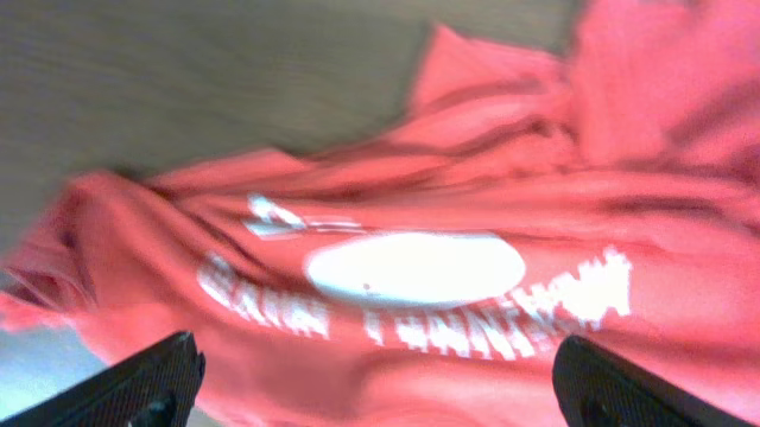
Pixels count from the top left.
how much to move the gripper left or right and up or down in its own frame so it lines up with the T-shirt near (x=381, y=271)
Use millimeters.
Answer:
right 3 and down 82
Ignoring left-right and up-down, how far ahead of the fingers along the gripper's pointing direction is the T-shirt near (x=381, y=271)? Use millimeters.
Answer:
162
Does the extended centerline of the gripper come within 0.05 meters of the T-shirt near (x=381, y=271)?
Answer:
No.
